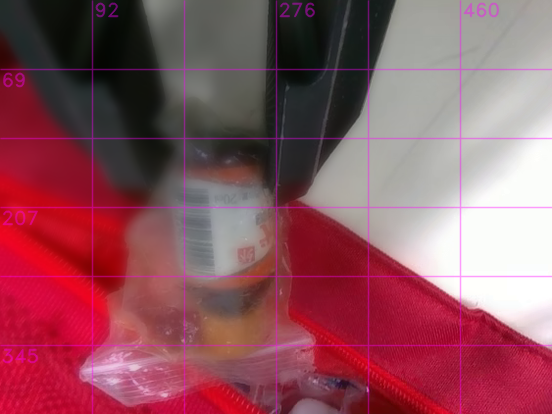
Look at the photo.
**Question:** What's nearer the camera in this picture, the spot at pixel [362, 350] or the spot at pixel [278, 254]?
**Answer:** That's the spot at pixel [278, 254].

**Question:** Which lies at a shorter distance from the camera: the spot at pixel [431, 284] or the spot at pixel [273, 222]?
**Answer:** The spot at pixel [273, 222], by the look of it.

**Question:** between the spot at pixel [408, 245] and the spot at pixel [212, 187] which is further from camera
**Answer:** That's the spot at pixel [408, 245].

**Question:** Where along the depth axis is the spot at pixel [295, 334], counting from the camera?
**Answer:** Estimated at 0.108 meters.

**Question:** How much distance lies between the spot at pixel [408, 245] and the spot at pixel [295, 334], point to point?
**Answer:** It's about 0.042 meters.

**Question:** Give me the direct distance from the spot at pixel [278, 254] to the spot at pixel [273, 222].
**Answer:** Approximately 0.010 meters.

